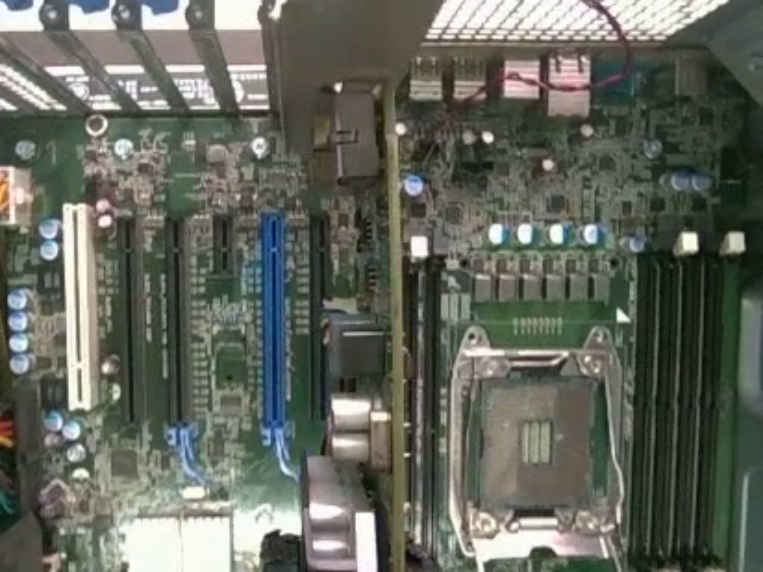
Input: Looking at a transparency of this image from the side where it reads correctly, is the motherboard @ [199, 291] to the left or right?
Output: left
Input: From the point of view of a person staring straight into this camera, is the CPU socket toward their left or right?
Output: left
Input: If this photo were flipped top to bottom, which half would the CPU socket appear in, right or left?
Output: right
